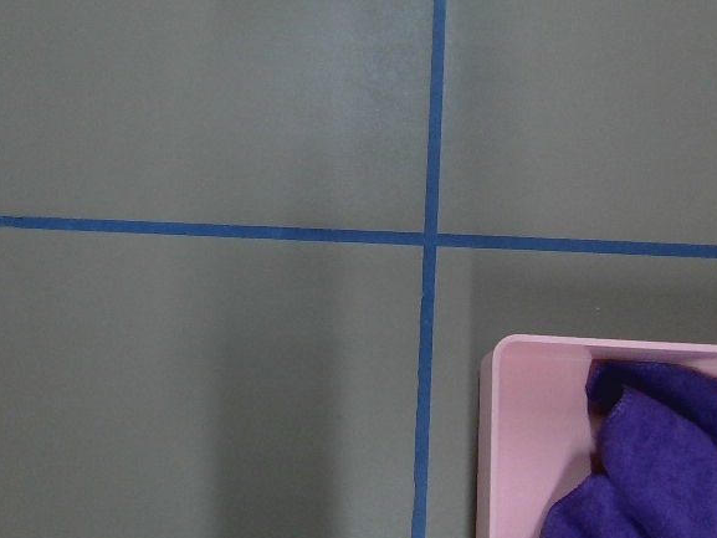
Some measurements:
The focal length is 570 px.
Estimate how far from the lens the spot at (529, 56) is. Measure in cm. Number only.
46.4

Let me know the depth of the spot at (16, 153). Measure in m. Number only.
0.477

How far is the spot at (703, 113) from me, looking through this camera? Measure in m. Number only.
0.450

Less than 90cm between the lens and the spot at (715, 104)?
Yes.

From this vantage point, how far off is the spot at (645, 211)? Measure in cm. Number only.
44.1

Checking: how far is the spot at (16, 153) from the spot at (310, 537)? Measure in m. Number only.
0.390

